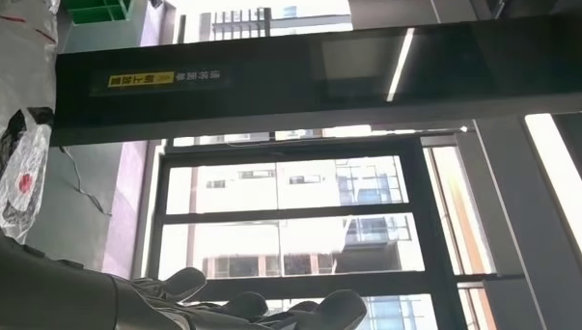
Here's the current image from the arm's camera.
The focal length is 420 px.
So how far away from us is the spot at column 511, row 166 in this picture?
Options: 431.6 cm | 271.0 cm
271.0 cm
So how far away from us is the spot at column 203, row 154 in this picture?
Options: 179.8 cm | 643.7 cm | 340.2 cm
340.2 cm
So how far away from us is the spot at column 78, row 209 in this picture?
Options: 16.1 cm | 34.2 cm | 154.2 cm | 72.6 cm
72.6 cm
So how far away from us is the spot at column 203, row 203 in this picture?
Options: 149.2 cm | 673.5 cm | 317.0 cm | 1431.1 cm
317.0 cm
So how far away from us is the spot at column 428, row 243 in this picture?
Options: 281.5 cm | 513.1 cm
281.5 cm
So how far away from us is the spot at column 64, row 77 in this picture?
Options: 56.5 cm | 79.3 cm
56.5 cm
